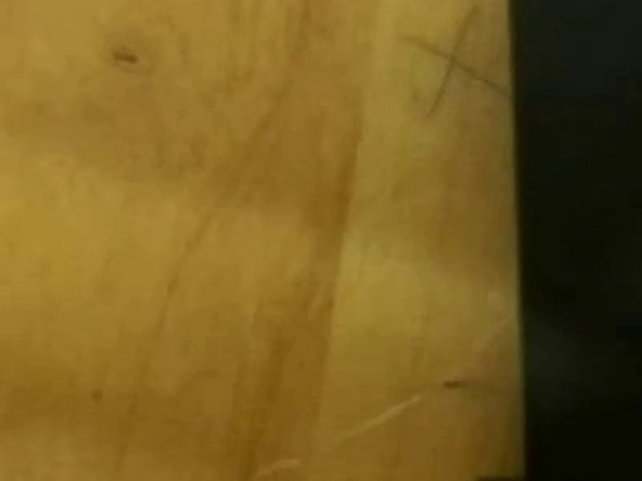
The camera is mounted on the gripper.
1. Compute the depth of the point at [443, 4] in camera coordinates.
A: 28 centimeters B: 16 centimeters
B
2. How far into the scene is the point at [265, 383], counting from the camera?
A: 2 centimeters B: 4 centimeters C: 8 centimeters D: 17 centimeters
D
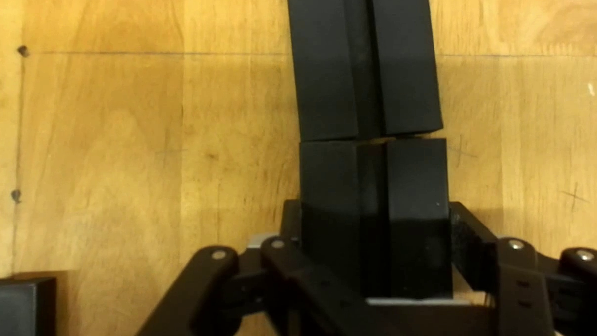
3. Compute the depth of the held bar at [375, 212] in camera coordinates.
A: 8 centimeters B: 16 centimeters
B
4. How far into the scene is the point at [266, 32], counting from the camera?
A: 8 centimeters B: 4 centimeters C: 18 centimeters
C
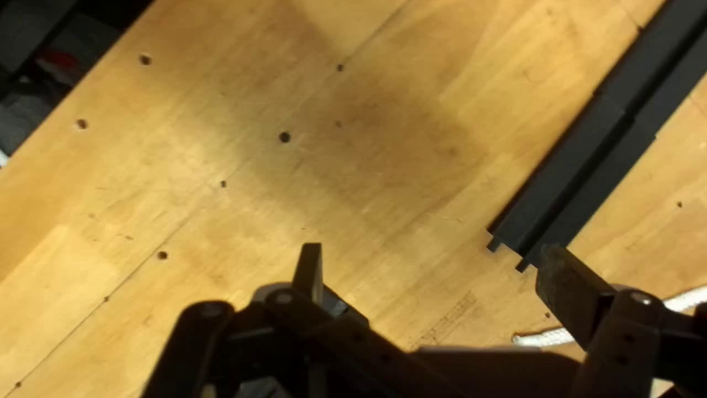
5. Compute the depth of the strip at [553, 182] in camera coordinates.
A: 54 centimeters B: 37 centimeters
B
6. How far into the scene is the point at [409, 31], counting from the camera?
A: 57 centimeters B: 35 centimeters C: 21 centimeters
B
